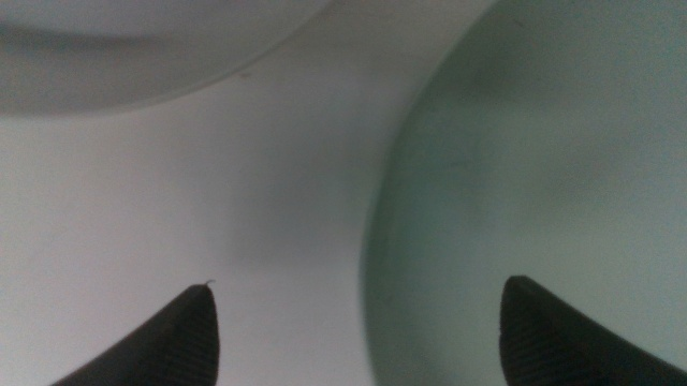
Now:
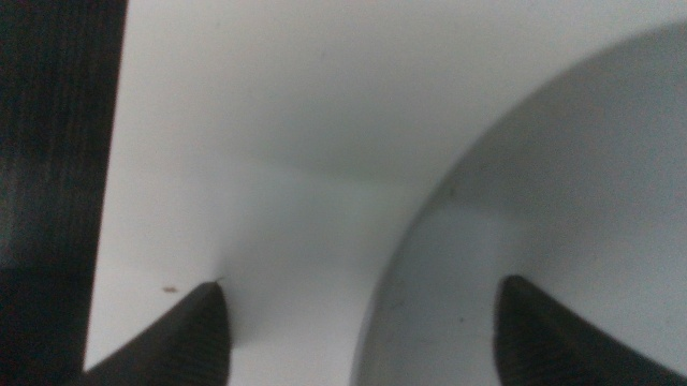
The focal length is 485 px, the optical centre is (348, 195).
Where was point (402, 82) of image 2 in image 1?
out of view
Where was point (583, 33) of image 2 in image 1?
out of view
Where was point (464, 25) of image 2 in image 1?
out of view
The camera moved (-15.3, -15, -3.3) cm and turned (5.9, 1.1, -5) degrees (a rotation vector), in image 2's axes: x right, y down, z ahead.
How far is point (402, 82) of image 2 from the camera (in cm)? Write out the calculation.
Same point in image 1: out of view, so can't triangulate
Depth ≈ 13.2 cm
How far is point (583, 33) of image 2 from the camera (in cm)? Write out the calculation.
Same point in image 1: out of view, so can't triangulate
Depth ≈ 13.7 cm
